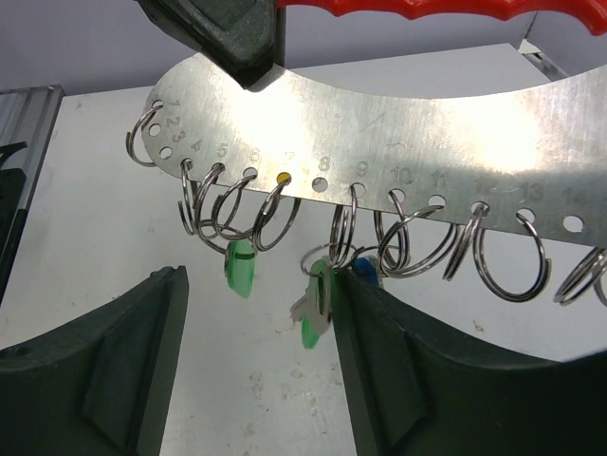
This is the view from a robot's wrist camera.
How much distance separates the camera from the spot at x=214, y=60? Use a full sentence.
The spot at x=214, y=60 appears at a camera distance of 0.125 m.
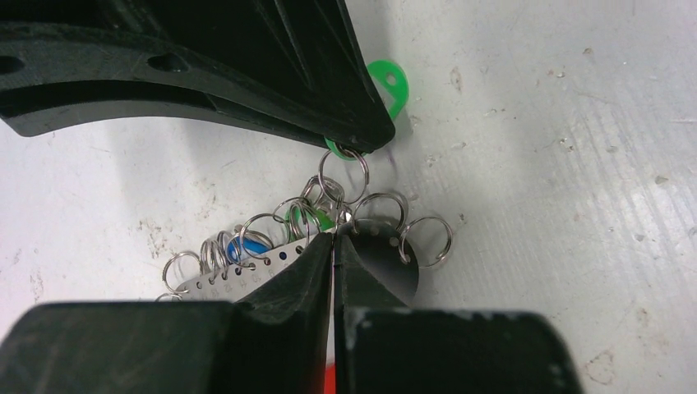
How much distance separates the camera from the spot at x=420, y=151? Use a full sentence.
The spot at x=420, y=151 appears at a camera distance of 0.152 m.
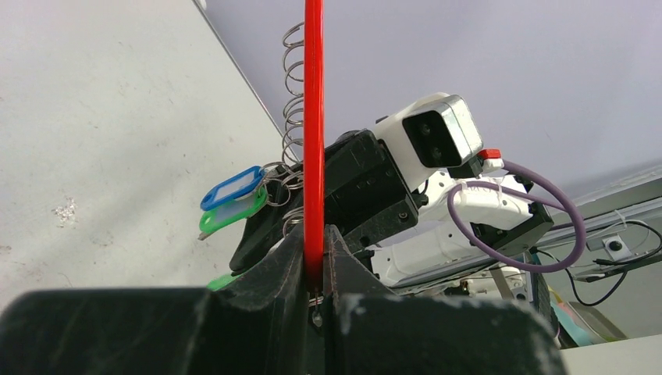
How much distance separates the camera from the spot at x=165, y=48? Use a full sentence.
The spot at x=165, y=48 appears at a camera distance of 0.607 m.
